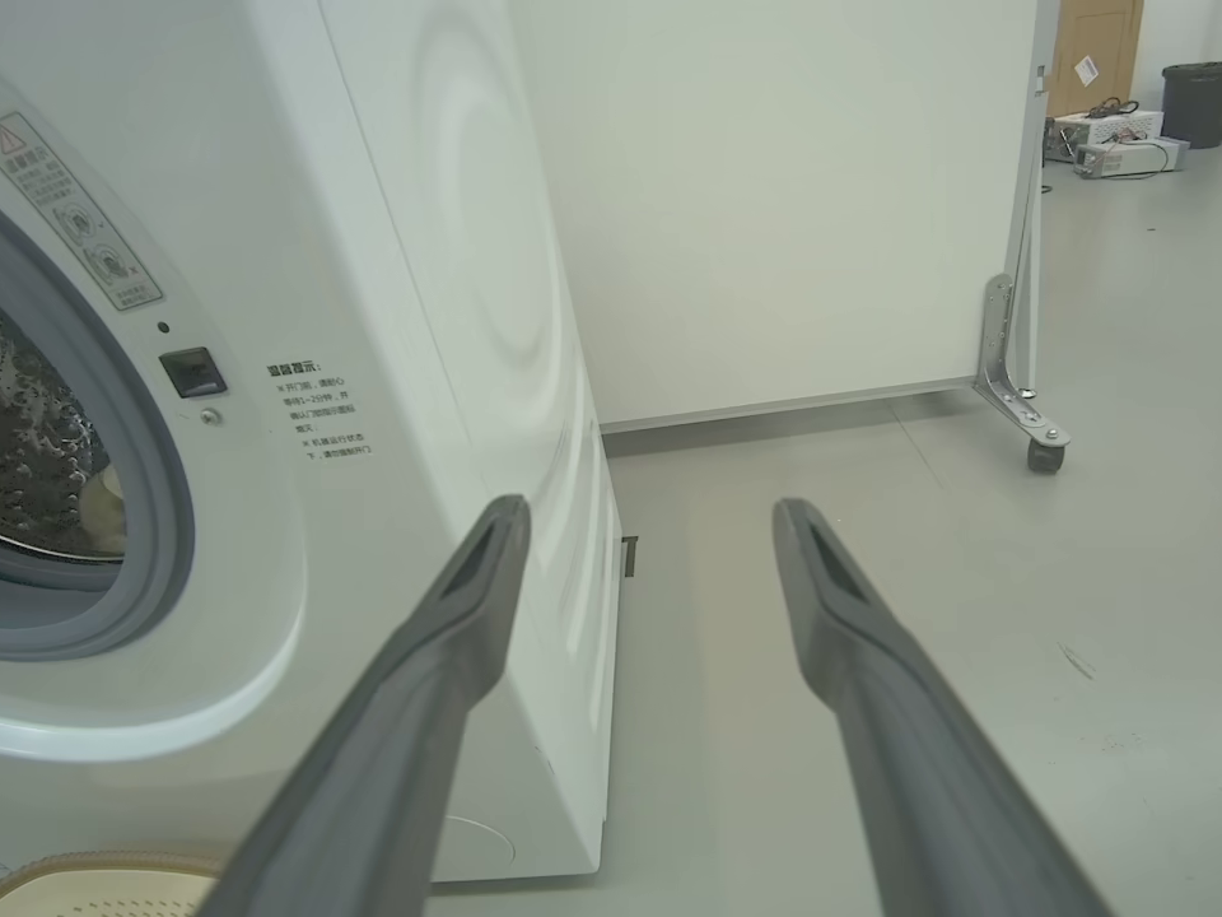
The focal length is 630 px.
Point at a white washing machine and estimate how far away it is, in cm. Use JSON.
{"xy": [200, 373], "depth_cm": 27.2}
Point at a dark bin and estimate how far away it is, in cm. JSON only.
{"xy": [1202, 84], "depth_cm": 225.1}
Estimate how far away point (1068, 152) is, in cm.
250.1
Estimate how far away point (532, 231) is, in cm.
56.5
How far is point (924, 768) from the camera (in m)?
0.06
